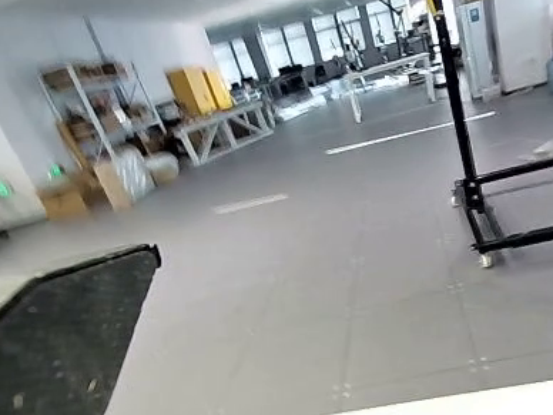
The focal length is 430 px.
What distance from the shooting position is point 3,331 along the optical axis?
0.068 metres

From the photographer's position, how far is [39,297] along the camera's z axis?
0.074m

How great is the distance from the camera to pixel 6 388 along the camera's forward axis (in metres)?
0.068

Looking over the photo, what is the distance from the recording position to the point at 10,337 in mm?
69

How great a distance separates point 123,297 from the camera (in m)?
0.094

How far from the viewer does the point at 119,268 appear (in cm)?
9.3

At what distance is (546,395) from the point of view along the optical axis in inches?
13.83

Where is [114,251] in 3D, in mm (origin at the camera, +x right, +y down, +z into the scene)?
(-32, 9, 95)

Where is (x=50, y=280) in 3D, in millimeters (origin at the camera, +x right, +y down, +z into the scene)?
(-36, 12, 77)

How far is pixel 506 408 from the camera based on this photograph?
1.168 ft

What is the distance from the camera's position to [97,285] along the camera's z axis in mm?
87

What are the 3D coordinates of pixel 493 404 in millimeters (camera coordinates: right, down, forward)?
(200, 183, 366)
